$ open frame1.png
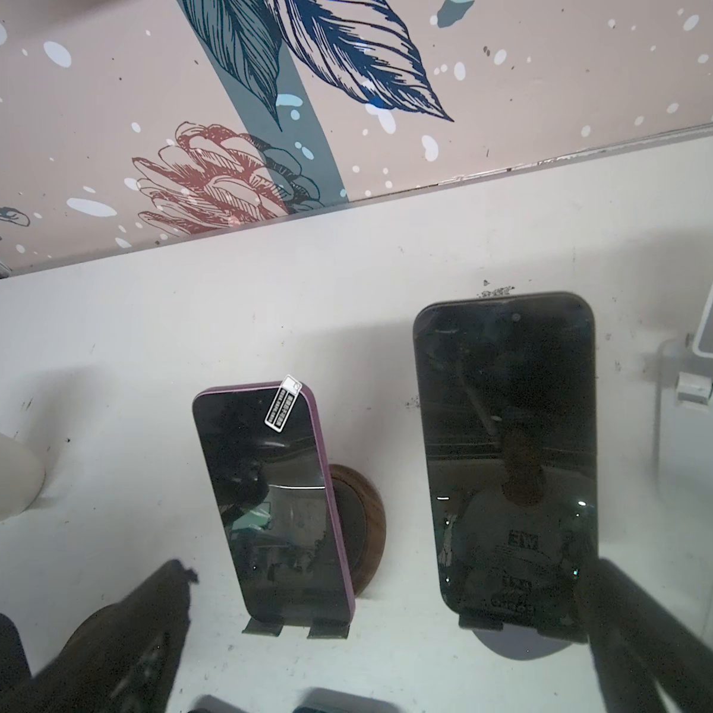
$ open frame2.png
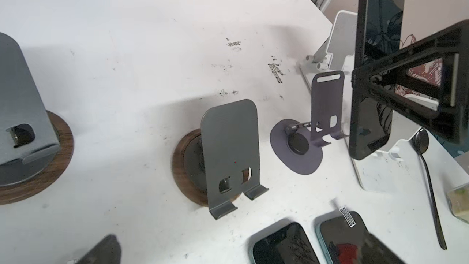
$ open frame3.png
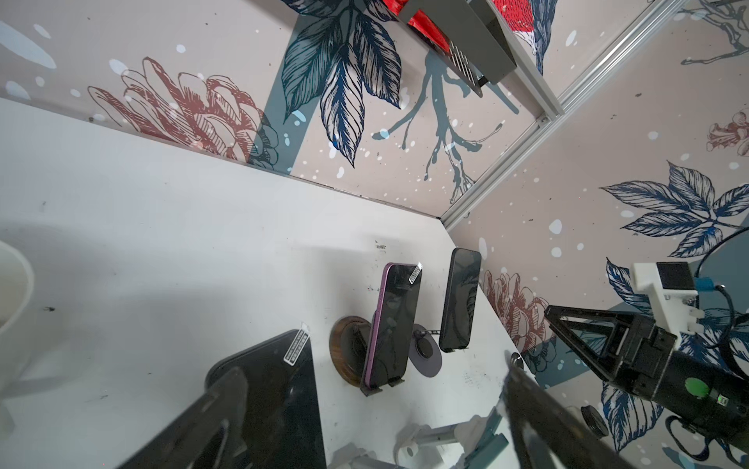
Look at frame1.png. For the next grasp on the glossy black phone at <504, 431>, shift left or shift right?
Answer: right
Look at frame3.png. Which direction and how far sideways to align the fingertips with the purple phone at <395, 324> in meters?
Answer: 0.031 right
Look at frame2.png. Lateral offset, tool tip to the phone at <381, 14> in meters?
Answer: 0.120 right
